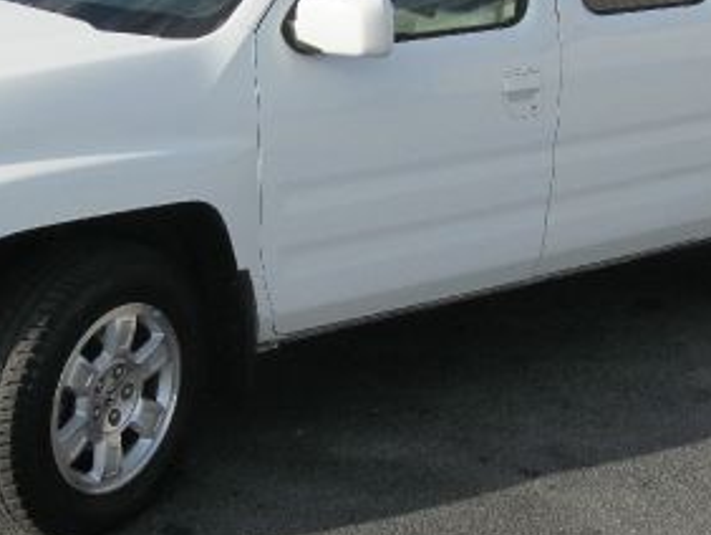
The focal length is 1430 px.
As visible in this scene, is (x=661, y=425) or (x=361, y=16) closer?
(x=361, y=16)

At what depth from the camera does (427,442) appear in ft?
14.9

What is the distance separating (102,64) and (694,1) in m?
2.38

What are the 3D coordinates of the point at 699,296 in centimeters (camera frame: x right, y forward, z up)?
(146, 620, -12)

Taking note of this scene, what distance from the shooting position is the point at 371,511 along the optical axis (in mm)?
4047

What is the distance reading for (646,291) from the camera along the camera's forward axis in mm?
6246

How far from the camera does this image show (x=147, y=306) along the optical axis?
3.73 metres

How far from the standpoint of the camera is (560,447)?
454 centimetres

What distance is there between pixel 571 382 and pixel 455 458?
0.84m

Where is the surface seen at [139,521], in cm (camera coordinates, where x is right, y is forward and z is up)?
(-59, 391, -68)

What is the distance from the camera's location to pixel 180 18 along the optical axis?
388cm

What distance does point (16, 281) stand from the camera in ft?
11.6

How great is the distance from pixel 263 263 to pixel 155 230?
0.31 meters

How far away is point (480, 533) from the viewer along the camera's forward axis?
395 centimetres

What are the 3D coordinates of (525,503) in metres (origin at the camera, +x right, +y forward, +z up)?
(0.48, 4.14, -0.66)

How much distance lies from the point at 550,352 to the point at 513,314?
45 cm

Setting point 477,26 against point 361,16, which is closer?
point 361,16

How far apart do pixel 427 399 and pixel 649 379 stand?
33.5 inches

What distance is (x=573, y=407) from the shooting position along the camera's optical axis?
16.0 ft

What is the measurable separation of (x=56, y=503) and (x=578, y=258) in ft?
6.65
